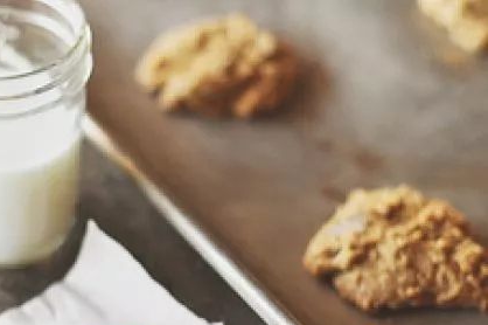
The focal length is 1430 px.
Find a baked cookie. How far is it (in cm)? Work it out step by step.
Position in the image: (218, 68)
Opposite edges: (137, 68), (297, 69)
Size in pixels = √((297 - 137)² + (69 - 68)²) = 160 px
Real size ≈ 6.9 cm
Depth = focal length · real size / size in pixels = 1430 · 6.9 / 160 = 61.7 cm
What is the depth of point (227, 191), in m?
0.577
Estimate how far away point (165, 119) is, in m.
0.611
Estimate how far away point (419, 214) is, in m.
0.541
